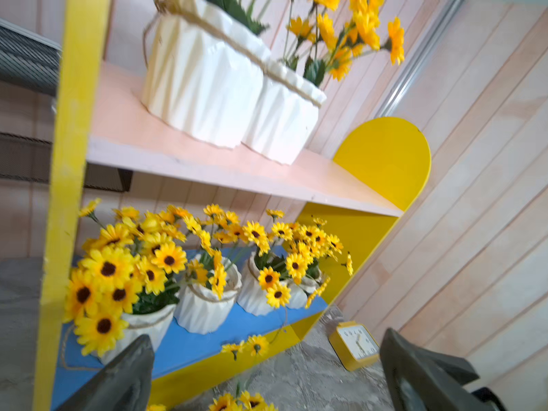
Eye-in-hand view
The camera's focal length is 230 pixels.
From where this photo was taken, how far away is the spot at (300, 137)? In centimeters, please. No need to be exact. 25
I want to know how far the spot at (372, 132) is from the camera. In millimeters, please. 502
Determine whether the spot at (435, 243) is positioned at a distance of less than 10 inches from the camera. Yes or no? no
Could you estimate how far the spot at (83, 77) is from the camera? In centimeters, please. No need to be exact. 9
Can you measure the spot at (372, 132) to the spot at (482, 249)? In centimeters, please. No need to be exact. 45
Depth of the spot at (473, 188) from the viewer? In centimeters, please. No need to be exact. 65
